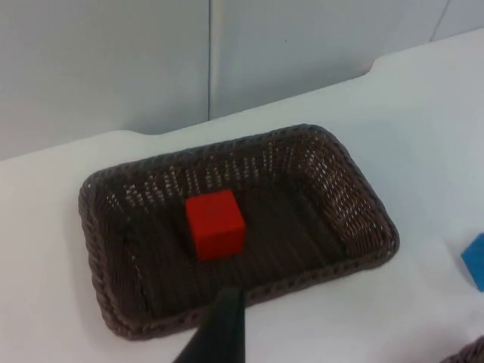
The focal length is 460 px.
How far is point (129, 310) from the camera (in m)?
0.41
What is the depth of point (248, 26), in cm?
57.6
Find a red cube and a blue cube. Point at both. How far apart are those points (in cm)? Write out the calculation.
Red cube: pixel (215, 221), depth: about 45.6 cm
Blue cube: pixel (473, 264), depth: about 51.6 cm
Offset in the image plane: about 28.5 cm
Depth offset = 51.6 - 45.6 = 6.0 cm
Distance = sqrt(offset in the image plane^2 + depth offset^2) = sqrt(28.5^2 + 6.0^2) = 29.1 cm
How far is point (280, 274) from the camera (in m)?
0.49
